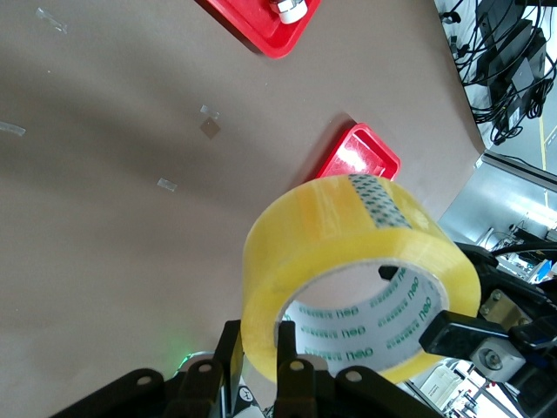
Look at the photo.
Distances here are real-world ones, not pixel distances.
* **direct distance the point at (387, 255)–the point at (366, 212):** 2 centimeters
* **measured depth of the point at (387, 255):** 12 centimeters
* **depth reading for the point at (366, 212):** 13 centimeters
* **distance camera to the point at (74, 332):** 57 centimeters
